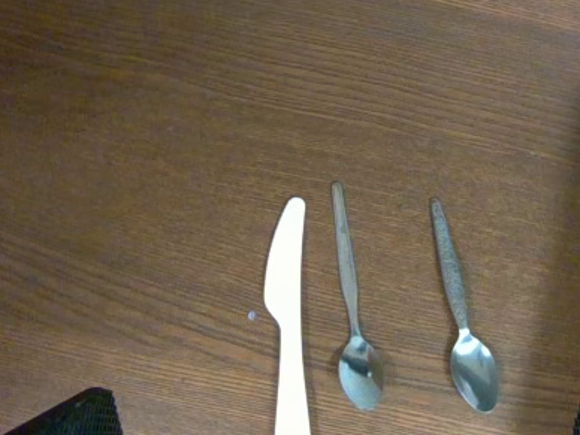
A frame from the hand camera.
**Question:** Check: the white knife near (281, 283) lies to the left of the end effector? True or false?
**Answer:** true

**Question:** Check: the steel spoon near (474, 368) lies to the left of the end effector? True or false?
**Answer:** false

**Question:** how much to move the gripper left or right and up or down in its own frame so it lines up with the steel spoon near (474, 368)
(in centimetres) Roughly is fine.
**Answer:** right: 8 cm; down: 13 cm

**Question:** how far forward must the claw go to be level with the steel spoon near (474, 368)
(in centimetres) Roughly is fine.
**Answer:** 16 cm

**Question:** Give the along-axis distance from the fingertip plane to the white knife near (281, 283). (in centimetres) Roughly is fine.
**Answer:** 19 cm

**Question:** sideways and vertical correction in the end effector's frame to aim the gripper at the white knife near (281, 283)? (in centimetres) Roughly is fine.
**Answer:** left: 4 cm; down: 8 cm

